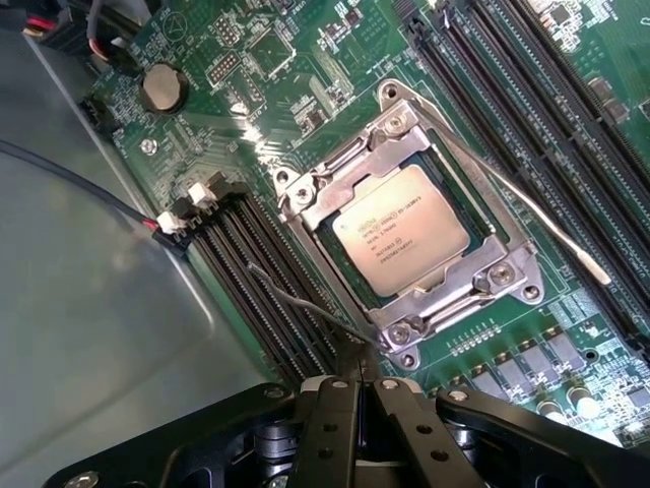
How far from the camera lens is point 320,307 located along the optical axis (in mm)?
175

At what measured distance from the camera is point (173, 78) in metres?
0.176

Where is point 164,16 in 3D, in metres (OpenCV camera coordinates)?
(-0.072, -0.105, 0.179)

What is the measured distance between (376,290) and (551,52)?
0.345 ft

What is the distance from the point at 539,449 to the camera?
0.082 metres

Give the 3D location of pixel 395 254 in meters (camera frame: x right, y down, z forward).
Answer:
(0.028, 0.002, 0.157)

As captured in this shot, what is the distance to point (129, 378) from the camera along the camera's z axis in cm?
13.5

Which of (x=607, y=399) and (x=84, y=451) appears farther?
(x=607, y=399)

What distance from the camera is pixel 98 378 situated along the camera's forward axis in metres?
0.125

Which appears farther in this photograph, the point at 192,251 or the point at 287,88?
the point at 192,251

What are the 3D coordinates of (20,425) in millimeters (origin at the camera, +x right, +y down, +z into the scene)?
(-78, 45, 101)

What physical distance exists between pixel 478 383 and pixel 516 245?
5.6cm

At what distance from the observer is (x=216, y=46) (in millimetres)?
174

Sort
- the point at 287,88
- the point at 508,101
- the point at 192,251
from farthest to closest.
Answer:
the point at 192,251
the point at 287,88
the point at 508,101

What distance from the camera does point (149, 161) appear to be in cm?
19.1

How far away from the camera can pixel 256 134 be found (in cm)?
17.4

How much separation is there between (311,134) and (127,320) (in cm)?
10.3

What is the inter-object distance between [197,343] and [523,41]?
17.1 cm

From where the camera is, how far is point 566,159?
0.140 meters

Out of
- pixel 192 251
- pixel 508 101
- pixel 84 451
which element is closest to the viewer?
pixel 84 451

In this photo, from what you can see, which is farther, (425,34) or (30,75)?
(30,75)

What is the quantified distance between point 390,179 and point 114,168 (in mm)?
131

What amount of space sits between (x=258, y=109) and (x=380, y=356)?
4.68 inches
